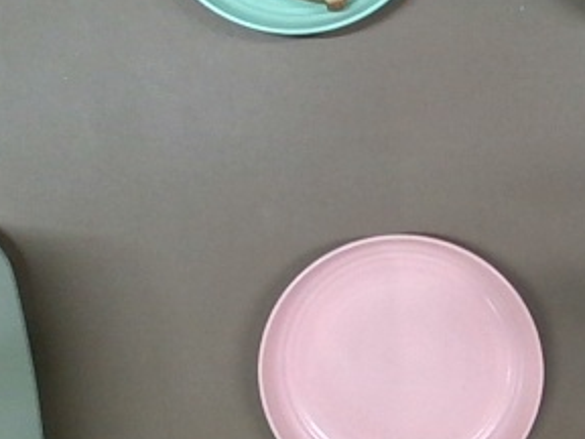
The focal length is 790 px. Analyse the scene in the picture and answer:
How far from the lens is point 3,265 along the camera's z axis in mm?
573

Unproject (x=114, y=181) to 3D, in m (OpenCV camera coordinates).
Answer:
(-0.124, -0.027, 0.576)

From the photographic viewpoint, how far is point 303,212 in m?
0.56

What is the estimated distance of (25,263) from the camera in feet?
1.94

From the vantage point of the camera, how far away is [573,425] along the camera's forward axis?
1.832ft

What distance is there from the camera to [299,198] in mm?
562

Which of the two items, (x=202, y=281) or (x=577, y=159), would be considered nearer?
(x=577, y=159)

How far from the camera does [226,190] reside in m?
0.57

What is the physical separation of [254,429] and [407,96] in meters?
0.27

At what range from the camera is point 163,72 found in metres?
0.56

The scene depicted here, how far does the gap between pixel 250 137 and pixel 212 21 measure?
0.275ft

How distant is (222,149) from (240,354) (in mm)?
149

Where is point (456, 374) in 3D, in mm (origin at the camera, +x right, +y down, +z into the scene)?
(118, 112, 560)

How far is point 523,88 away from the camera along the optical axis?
531 millimetres

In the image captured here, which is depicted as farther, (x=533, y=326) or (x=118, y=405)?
(x=118, y=405)

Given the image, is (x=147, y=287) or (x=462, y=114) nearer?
(x=462, y=114)

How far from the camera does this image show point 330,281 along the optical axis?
1.834 feet

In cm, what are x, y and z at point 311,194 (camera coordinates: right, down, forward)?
(1.5, -1.8, 56.0)

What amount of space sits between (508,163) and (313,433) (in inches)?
9.39

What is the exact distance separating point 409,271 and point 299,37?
18.0 centimetres

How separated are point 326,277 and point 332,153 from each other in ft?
0.29
